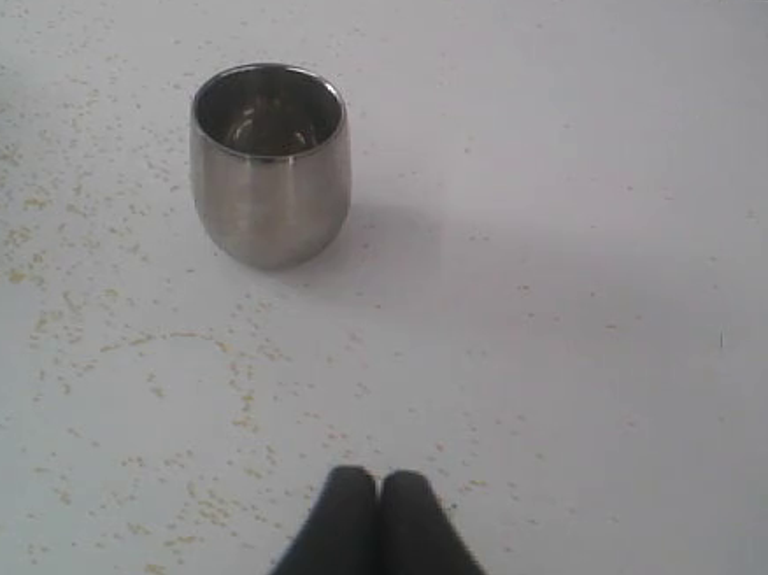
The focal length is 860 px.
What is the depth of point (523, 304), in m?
0.417
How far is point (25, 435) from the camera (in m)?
0.356
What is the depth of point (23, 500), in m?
0.338
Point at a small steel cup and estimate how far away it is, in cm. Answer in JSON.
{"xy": [269, 130], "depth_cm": 41.7}
